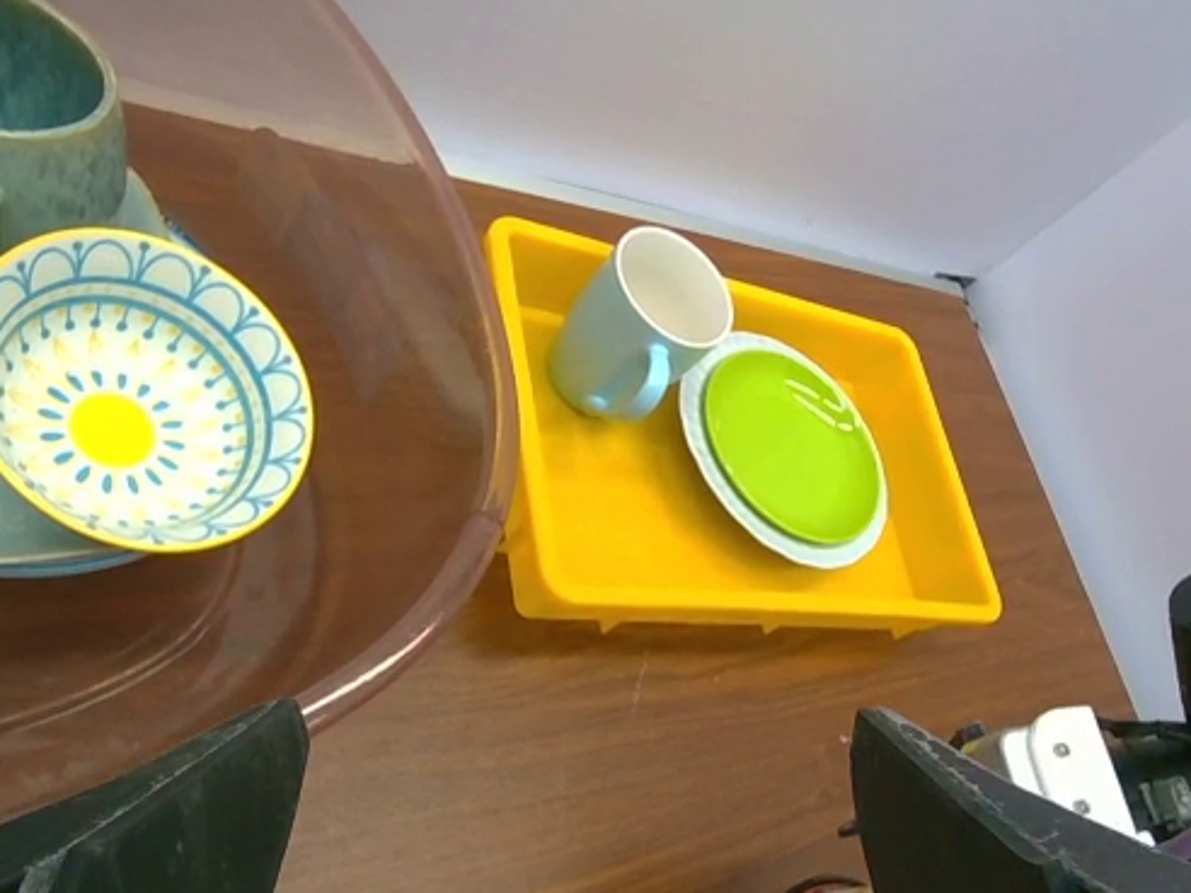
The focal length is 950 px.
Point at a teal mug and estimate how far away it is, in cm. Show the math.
Location: (654, 306)
Opposite edges: (564, 399), (703, 255)
Apparent size = √((703 − 564)² + (399 − 255)²) = 200 px
Real size ≈ 12.1 cm
Distance = focal length × real size / apparent size = 950 × 12.1 / 200 = 57.5 cm
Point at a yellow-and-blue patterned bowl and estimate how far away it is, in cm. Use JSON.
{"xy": [134, 388], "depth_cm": 37.4}
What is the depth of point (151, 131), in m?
0.48
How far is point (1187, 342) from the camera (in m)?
0.85
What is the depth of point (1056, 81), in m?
0.75
